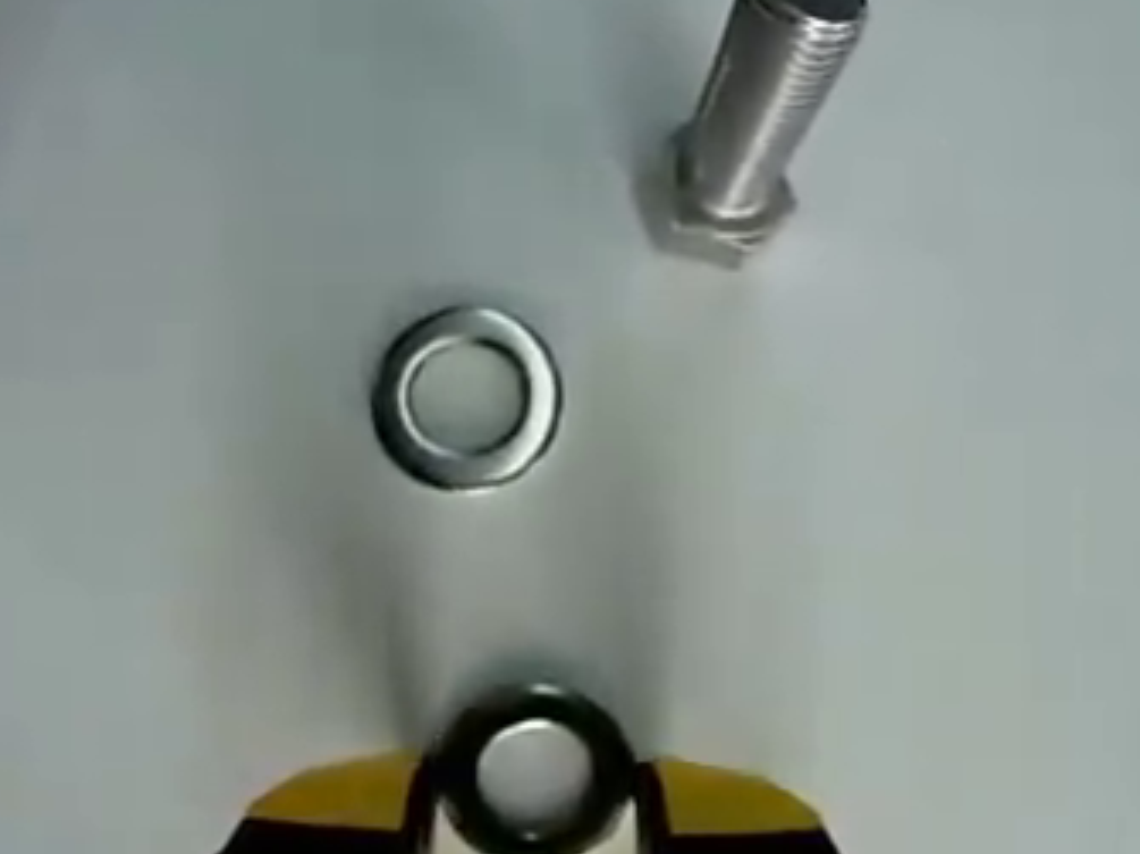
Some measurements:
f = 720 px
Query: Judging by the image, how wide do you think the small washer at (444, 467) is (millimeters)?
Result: 35 mm
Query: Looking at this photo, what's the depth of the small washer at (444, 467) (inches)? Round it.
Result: 5 in
